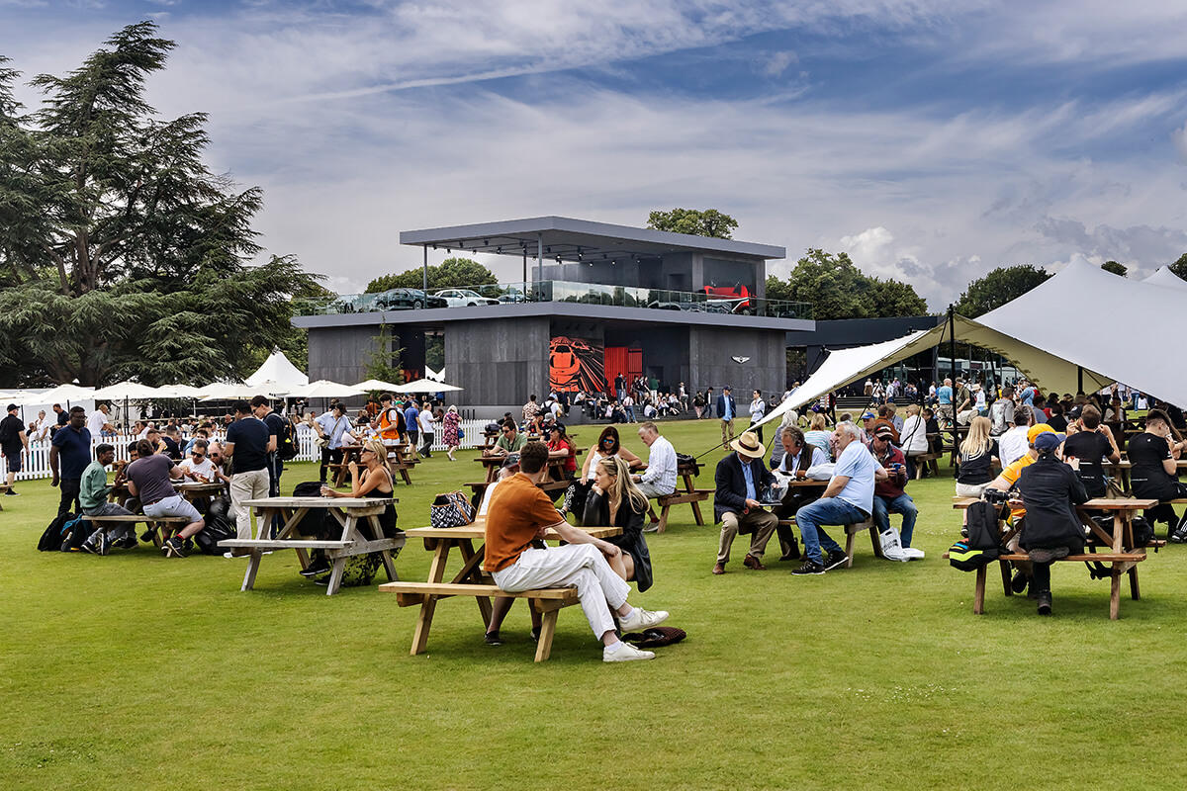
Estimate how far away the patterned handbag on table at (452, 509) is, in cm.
843.8
